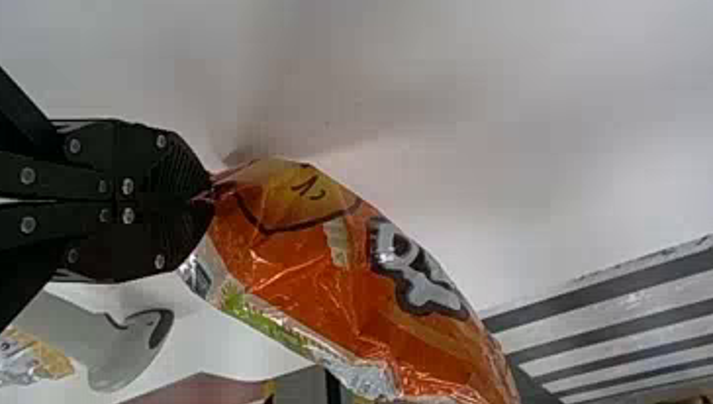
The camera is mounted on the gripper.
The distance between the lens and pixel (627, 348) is 140.6 in.
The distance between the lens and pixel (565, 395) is 188.5 in.
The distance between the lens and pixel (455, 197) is 14.1 in.
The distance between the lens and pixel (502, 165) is 13.0 in.
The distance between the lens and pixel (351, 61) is 9.5 in.
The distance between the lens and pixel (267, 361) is 24.6 in.
